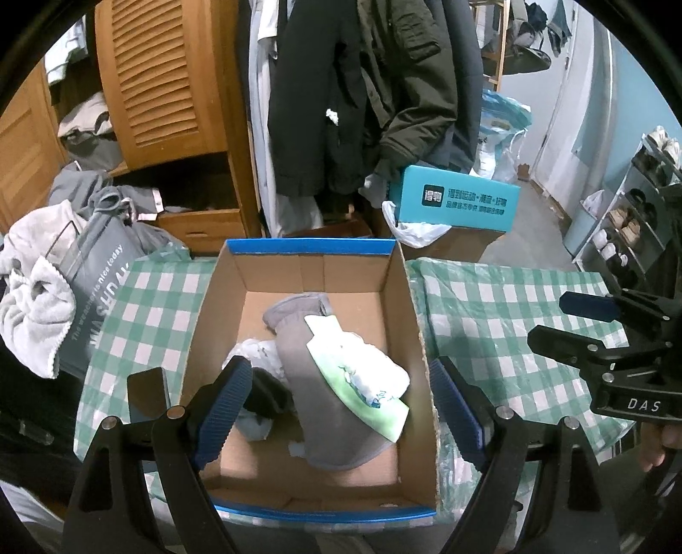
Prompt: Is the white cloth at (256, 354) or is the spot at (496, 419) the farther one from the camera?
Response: The white cloth at (256, 354).

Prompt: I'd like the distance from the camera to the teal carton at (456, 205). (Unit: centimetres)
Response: About 56.2 centimetres.

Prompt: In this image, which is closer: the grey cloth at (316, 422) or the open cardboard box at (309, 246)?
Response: The grey cloth.

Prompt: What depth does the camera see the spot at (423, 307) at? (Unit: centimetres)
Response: About 37.9 centimetres.

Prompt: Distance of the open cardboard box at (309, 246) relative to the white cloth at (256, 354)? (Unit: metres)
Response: About 0.149 metres.

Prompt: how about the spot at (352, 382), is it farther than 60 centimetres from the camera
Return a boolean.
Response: False

